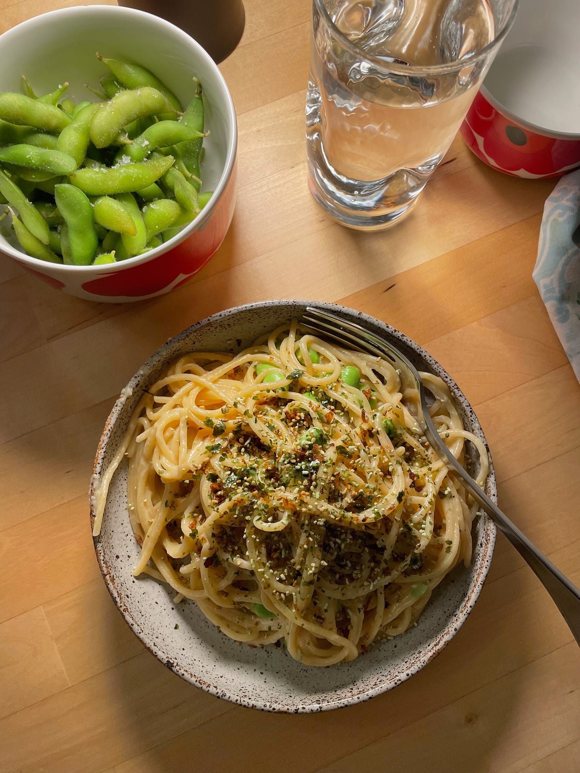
In this image, is the speckled bowl rim narrower than 400 millimeters?

Yes

In this image, is the spaghetti noodles narrower than 230 millimeters?

Yes

How far off is the speckled bowl rim from whoever took this picture?

448 millimeters

Give me the range from the camera to the spaghetti noodles.

433 millimeters

